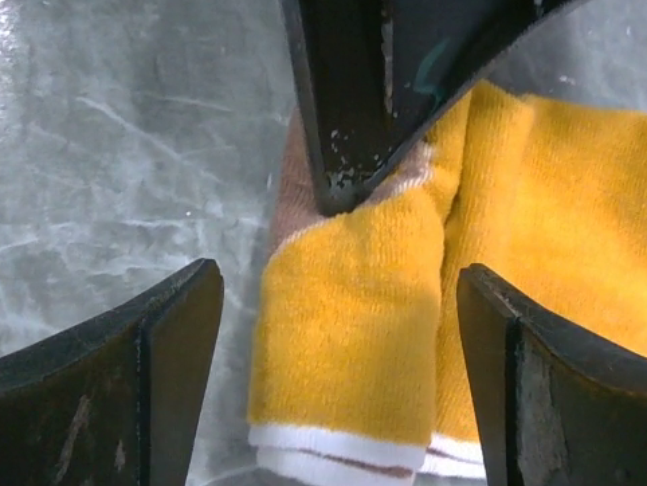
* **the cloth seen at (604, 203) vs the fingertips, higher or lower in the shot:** Higher
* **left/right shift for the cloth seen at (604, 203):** Right 9 centimeters
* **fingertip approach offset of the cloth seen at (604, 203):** 5 centimeters
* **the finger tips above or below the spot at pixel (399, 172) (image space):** Below
